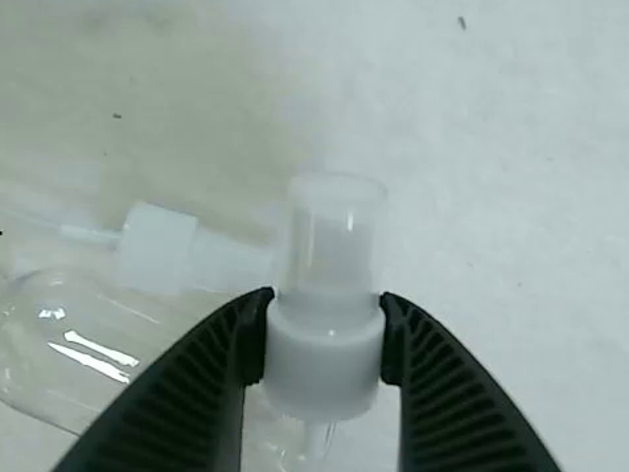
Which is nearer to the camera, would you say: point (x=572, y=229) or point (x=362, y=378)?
point (x=362, y=378)
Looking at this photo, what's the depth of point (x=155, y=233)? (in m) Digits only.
0.163
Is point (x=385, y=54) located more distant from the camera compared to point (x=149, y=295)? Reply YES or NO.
NO.
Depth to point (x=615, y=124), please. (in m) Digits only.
0.138
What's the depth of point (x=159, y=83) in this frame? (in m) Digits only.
0.147
